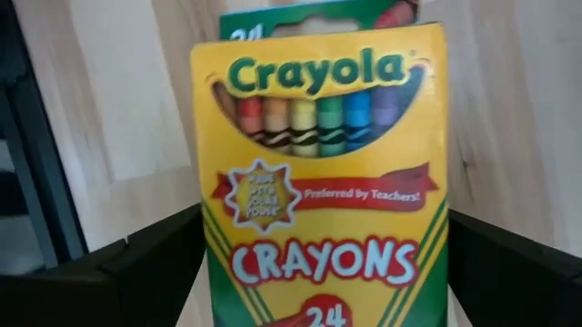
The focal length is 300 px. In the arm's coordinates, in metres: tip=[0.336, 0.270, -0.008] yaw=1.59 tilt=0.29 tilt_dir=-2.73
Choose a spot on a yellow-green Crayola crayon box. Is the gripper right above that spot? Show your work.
Yellow-green Crayola crayon box: pixel (323, 173)
Going straight down, the gripper lands at: (319, 215)
Gap right in the image ≈ 0.001 m
Gap up in the image ≈ 0.020 m
Image right, in the arm's axes = (cos(yaw), sin(yaw)) = (cos(1.59), sin(1.59)) = (-0.019, 1.000)
Image up, in the arm's axes = (-sin(yaw), cos(yaw)) = (-1.000, -0.019)
Move = gap right · image right + gap up · image up = 0.001 · (-0.019, 1.000) + 0.020 · (-1.000, -0.019) = (-0.020, 0.001) m
New position = tip + move = (0.336, 0.270) + (-0.020, 0.001) = (0.316, 0.271) m
Length of the move = √((-0.020)² + 0.001²) = 0.02002 m
Lined up (within 0.02 m)? 0.02002 ≥ 0.02, so no
